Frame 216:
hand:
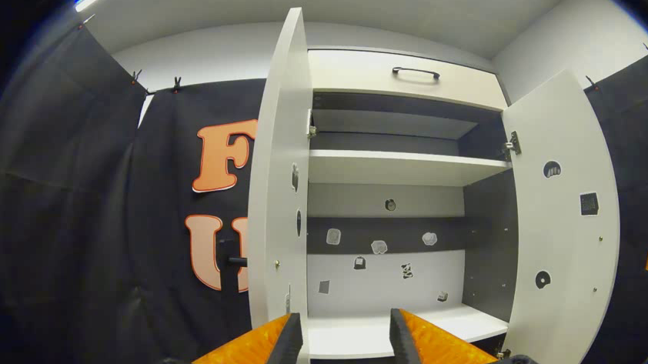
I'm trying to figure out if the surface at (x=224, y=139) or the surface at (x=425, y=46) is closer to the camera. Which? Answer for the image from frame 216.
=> the surface at (x=224, y=139)
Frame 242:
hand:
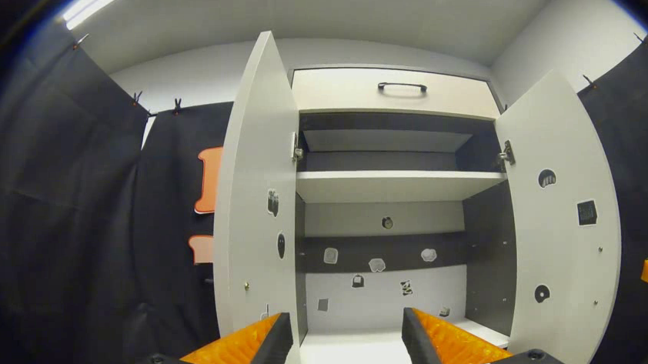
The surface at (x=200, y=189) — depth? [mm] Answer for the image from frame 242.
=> 803mm
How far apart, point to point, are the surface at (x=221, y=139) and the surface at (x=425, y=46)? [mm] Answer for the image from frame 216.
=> 1827mm
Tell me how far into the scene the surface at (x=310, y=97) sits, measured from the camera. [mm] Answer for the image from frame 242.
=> 402mm
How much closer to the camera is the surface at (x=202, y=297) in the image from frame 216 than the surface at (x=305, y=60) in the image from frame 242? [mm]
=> 1320mm
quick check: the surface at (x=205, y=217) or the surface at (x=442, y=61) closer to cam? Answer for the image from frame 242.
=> the surface at (x=205, y=217)
